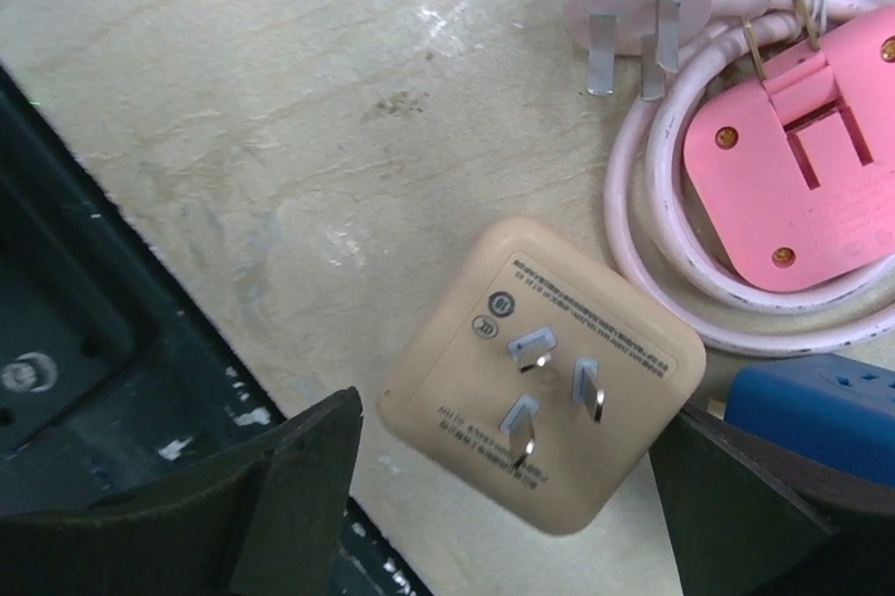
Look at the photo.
For the gripper to distance itself from the pink adapter at <846, 154>, does it need to move left or right?
Left

Compared with the pink adapter at <846, 154>, is the white adapter at <545, 376> further right or left in the photo?
Left

With the white adapter at <545, 376> as the fixed target, is the pink adapter at <846, 154> moved down or up in the image?
Down

Is advancing the gripper 7 cm too little to take its fingertips up to the pink adapter at <846, 154>?
No

